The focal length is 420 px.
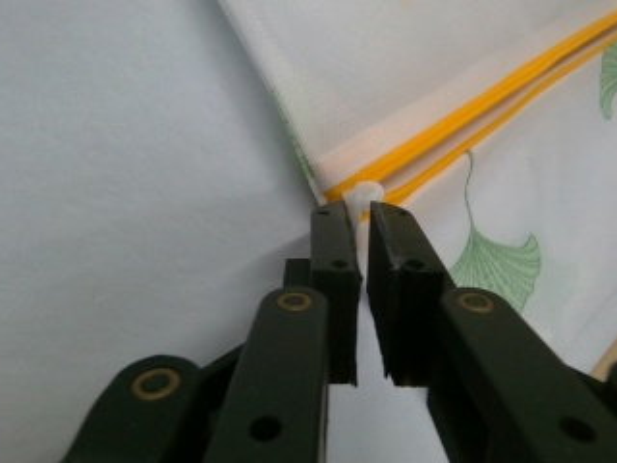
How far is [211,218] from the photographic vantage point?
0.12m

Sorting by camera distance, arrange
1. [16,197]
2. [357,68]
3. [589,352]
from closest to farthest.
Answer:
[16,197], [357,68], [589,352]

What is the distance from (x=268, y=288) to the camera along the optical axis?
12.0cm

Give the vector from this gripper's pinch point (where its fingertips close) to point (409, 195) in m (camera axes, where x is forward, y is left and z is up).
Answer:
(0.022, -0.020, 0.013)

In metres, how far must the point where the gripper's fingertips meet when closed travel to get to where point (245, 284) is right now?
0.03

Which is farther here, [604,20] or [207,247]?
[604,20]

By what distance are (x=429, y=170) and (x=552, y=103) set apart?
0.08m

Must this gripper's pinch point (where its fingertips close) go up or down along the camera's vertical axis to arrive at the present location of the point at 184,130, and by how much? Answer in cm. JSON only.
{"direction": "up", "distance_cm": 3.0}

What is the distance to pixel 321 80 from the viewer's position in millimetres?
123

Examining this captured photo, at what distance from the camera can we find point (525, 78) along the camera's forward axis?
0.17 metres

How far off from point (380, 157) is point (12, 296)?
0.10 m

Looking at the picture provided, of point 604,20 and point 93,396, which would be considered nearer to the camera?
point 93,396

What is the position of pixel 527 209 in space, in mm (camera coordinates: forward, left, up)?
(163, -86, 9)

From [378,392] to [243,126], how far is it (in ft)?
0.30

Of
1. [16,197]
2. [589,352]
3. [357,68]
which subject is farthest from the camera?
[589,352]

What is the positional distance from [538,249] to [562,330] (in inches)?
1.31

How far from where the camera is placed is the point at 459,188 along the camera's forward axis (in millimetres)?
150

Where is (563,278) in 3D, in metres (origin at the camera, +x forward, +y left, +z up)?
(0.167, -0.104, -0.019)

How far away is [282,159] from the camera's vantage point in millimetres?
116

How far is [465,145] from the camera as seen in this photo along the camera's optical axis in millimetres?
154

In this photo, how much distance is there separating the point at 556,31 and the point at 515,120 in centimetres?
5.1

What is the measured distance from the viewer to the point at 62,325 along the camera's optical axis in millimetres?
101

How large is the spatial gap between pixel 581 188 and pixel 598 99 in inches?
1.82

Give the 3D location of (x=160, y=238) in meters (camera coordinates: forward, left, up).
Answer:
(0.111, 0.039, -0.002)

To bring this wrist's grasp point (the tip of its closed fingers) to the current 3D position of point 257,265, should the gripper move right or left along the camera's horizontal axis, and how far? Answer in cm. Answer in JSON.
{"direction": "left", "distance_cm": 2.7}

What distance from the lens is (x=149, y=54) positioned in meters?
0.11

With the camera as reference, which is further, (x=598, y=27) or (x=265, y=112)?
(x=598, y=27)
